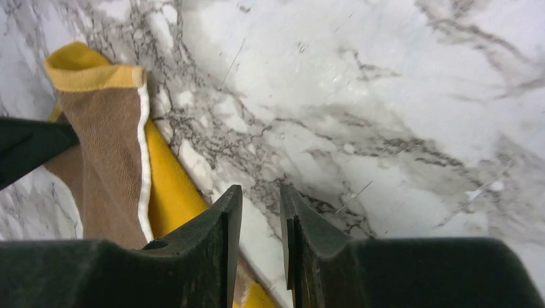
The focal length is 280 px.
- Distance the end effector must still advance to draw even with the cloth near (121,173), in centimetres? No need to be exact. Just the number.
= 4
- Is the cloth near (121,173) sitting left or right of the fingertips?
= left
